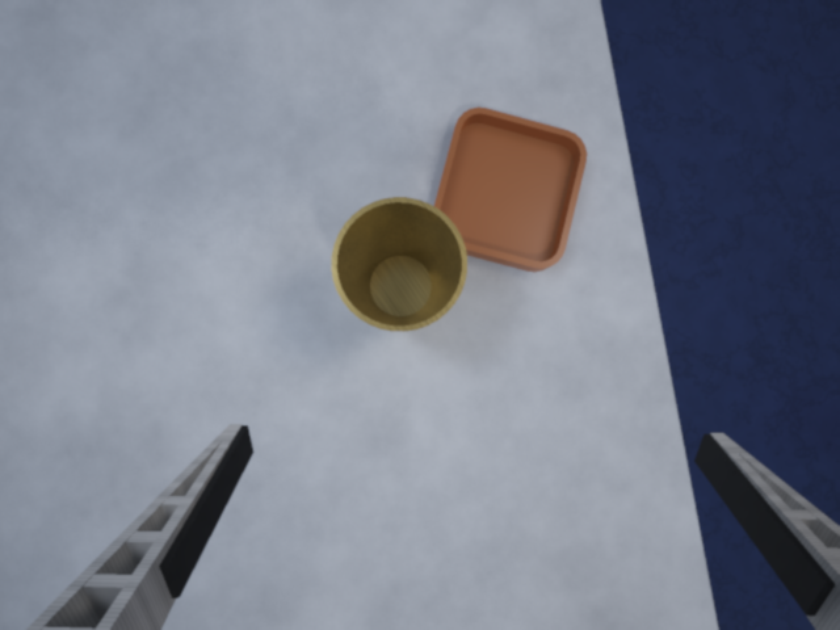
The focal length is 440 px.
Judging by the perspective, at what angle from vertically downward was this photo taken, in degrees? 4
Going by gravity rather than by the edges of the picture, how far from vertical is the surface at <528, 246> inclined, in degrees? 90
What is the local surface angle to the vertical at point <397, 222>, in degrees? 7
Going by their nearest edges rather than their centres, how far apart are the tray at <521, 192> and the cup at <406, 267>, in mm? 15
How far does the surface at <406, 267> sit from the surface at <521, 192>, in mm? 105
